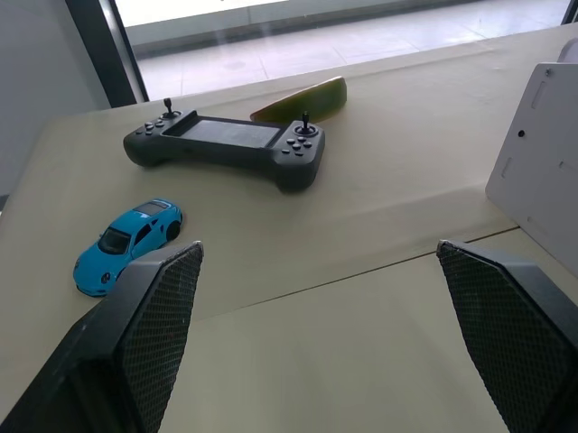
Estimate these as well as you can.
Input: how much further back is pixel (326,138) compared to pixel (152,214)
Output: 5.2 inches
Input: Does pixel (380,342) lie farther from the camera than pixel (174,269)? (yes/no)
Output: yes
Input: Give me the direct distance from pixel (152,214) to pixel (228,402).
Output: 6.4 inches
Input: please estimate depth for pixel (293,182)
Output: 13.4 inches
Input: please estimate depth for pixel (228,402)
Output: 8.3 inches
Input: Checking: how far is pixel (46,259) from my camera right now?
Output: 12.5 inches
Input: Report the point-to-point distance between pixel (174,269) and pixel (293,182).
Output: 10.4 inches
